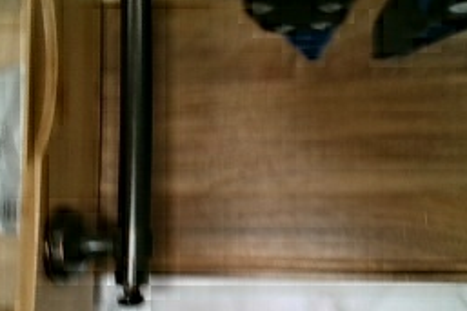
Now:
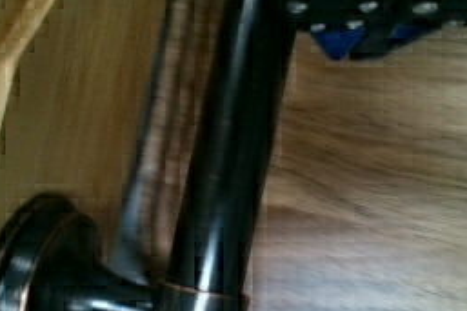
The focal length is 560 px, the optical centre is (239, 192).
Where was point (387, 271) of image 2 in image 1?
hidden
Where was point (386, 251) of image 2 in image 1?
hidden
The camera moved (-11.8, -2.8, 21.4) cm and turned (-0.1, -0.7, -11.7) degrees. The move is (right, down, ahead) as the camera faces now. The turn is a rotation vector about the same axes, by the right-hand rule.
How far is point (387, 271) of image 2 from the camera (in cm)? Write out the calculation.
In image 1: hidden, so can't triangulate
Estimated depth ~ 20.7 cm
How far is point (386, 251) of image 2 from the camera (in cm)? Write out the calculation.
In image 1: hidden, so can't triangulate
Estimated depth ~ 20.8 cm
